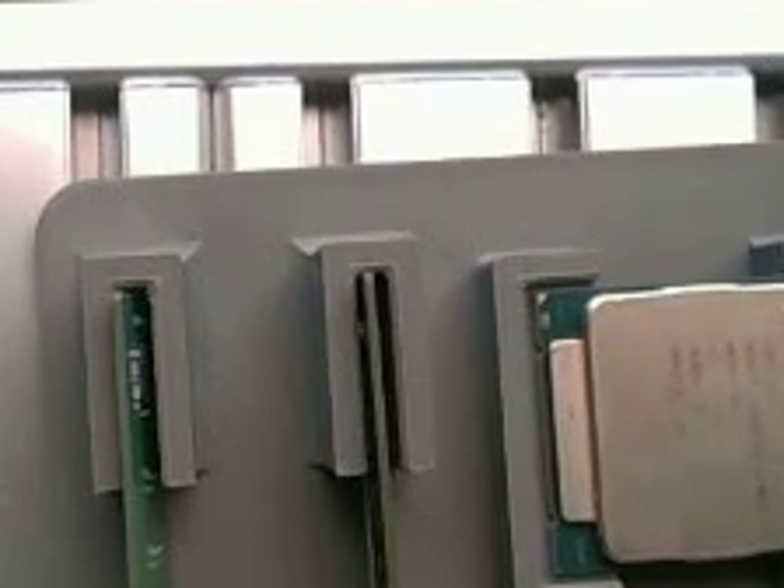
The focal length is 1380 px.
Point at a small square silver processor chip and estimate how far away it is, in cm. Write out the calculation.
Pixel: (708, 386)
Edges: (705, 289), (718, 559)
Apparent size = √((718 - 705)² + (559 - 289)²) = 270 px
Real size ≈ 4.2 cm
Distance = focal length × real size / apparent size = 1380 × 4.2 / 270 = 21.5 cm
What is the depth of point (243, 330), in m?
0.229
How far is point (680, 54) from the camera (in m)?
0.242
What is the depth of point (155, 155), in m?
0.237
